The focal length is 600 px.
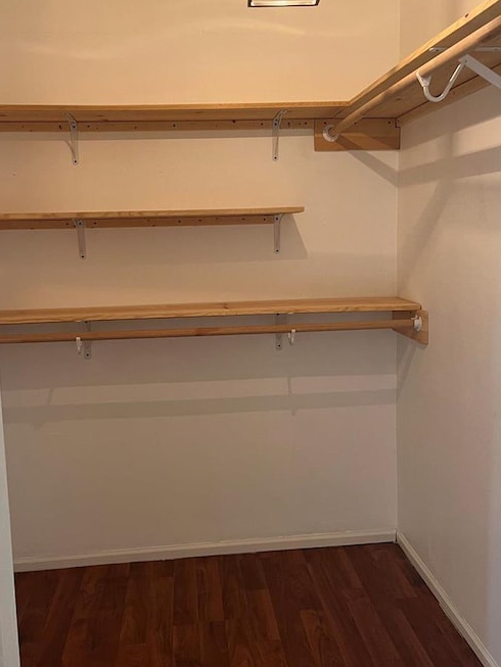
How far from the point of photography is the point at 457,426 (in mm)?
2324

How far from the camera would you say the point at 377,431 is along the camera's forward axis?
296cm

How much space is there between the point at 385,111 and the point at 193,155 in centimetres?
86

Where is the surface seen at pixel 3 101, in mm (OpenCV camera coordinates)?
(-1050, -987, 2488)

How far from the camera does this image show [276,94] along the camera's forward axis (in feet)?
8.60

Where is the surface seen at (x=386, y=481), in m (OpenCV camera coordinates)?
(0.67, 0.73, 3.00)

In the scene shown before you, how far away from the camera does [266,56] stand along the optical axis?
2590 millimetres

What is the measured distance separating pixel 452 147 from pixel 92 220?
1.49 metres

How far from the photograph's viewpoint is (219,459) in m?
2.88

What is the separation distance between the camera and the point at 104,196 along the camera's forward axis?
2.61m

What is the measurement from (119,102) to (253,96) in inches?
23.1

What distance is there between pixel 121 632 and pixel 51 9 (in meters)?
2.57

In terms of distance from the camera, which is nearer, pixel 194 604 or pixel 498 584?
pixel 498 584

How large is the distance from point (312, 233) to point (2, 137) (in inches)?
56.1

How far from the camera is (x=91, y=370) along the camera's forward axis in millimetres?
2749

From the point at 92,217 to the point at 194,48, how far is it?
2.95 feet

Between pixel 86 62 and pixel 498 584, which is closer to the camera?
pixel 498 584

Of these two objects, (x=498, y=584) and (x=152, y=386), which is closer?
(x=498, y=584)

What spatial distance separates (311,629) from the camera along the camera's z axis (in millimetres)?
2387

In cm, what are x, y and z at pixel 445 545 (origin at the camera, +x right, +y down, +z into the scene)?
(80, 87, 250)

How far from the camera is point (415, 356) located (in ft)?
8.83

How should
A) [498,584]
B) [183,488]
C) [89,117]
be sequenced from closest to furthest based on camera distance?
[498,584]
[89,117]
[183,488]

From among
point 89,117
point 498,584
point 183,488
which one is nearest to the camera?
point 498,584
